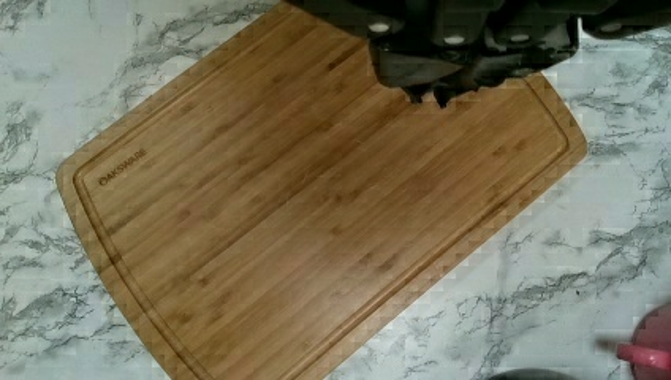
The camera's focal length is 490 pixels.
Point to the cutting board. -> [317, 214]
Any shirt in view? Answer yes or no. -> No.
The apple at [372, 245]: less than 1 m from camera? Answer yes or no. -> There isn't an apple in this view.
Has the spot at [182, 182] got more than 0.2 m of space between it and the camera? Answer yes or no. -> Yes.
